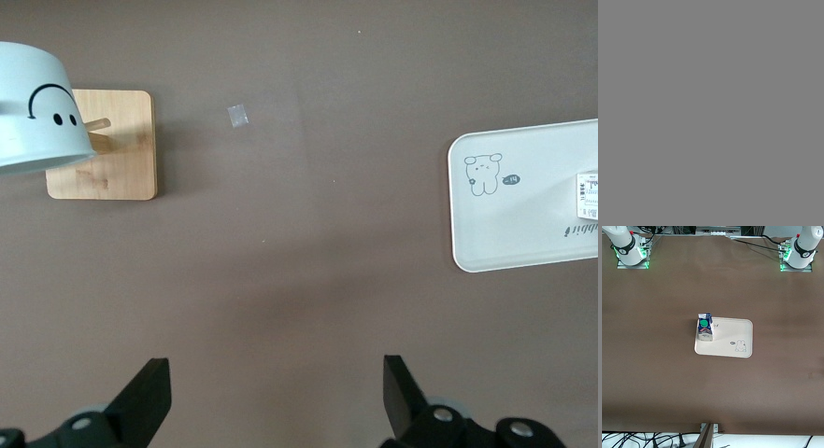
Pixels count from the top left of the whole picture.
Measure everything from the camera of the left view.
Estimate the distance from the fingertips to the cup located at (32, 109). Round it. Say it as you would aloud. eleven inches
